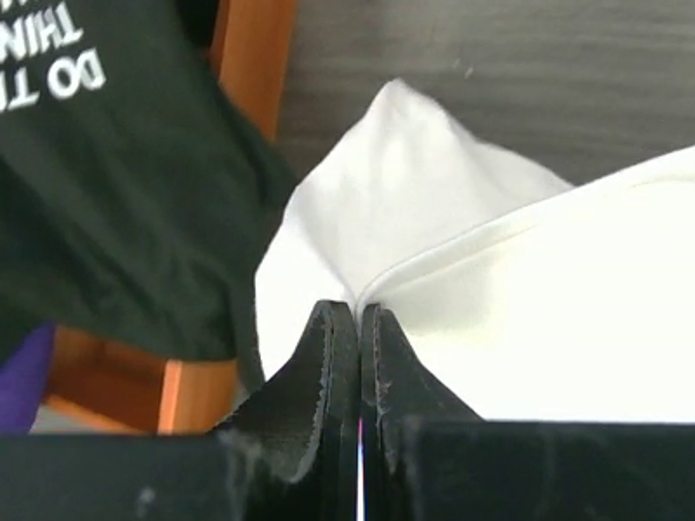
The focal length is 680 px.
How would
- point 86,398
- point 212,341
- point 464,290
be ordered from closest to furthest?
point 464,290, point 212,341, point 86,398

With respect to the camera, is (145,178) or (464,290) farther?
(145,178)

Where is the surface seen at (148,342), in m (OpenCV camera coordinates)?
(-0.080, 0.033, 0.279)

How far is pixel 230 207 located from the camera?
238mm

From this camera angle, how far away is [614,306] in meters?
0.230

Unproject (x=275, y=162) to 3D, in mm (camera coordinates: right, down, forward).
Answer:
(-25, -35, 240)

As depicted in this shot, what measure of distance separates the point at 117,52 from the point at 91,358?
0.615 feet

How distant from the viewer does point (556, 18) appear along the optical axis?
0.854 ft

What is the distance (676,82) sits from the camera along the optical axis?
9.66 inches

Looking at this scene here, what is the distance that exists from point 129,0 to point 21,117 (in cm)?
6.2

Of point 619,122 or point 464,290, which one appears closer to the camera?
point 464,290

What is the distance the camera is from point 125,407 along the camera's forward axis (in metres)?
0.326

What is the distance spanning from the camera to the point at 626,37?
0.251 metres

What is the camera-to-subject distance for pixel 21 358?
0.296 meters

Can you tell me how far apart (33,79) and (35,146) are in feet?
0.078

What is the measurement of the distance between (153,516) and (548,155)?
256 millimetres

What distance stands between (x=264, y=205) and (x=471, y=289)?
0.258ft

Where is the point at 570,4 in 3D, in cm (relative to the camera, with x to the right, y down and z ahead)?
(8.7, -10.0, 25.8)

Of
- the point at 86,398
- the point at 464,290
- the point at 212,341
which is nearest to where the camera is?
the point at 464,290

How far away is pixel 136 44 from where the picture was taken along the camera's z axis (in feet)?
0.728

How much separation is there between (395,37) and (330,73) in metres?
0.033

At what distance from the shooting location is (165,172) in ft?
0.796

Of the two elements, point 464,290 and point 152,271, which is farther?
point 152,271
